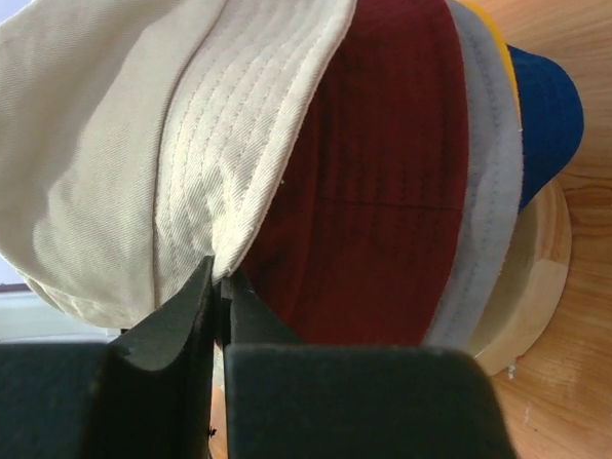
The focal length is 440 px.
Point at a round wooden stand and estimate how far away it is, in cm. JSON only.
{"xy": [528, 290], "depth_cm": 19.4}
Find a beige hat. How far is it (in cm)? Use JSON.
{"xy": [125, 114], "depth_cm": 14.7}
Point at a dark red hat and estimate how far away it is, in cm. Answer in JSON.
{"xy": [349, 259], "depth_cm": 14.0}
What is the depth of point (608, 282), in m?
0.191
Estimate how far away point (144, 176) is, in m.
0.141
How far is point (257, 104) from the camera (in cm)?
12.8
